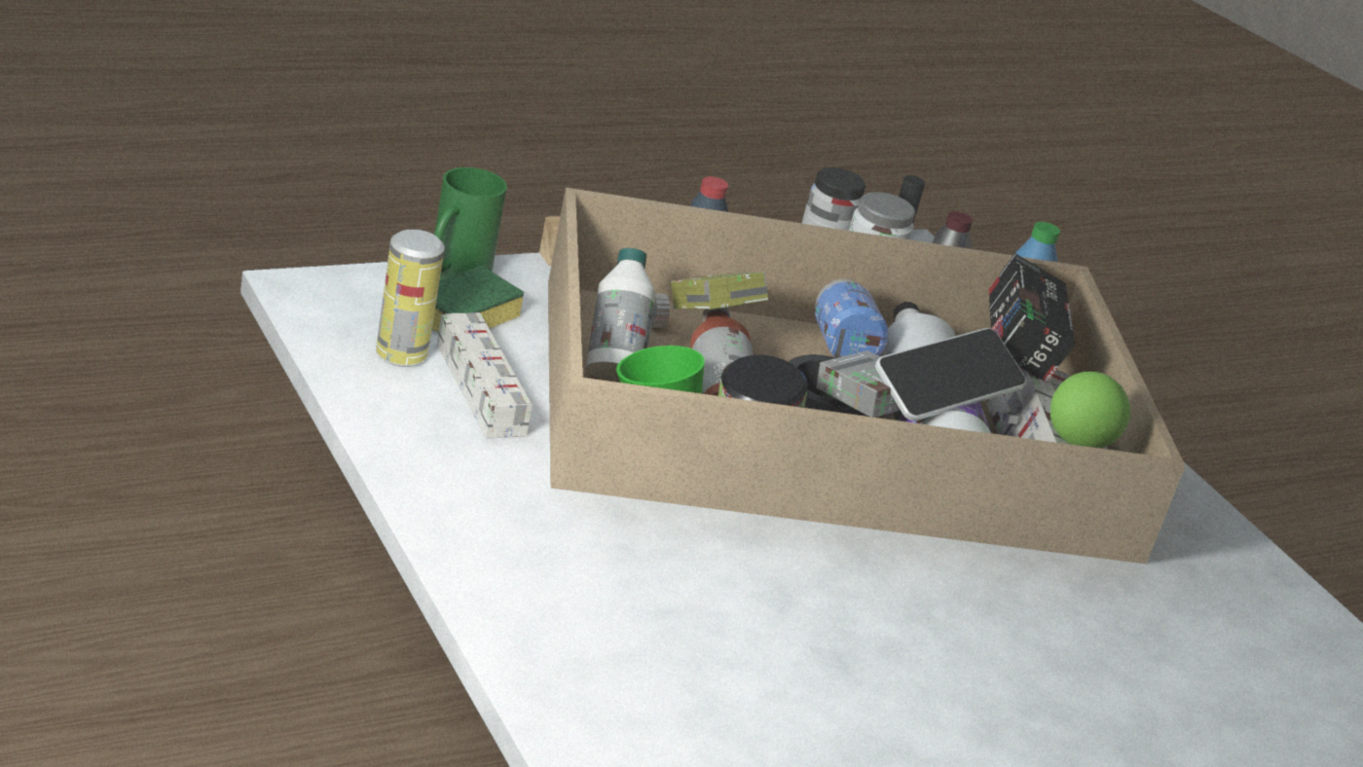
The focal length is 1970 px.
Length of the straight line joining the can seen at (764, 381) and the jar seen at (850, 319)? Roughly is fine.
0.2 m
Estimate how far the mug seen at (469, 219) lies from the box seen at (718, 291) in the physical scene. Roughly is fine.
0.3 m
Find which of the jar seen at (850, 319) and the point at (21, 516) lies farther from the camera.
The point at (21, 516)
Range to the box seen at (718, 291)? Roughly is fine.
2.0 m
How far from the camera would you say the point at (664, 37) is? Roughly is fine.
4.8 m
What's the depth to the can seen at (764, 381)? Roughly is fine.
1.9 m
the depth at the mug seen at (469, 219)? Roughly is fine.
2.1 m
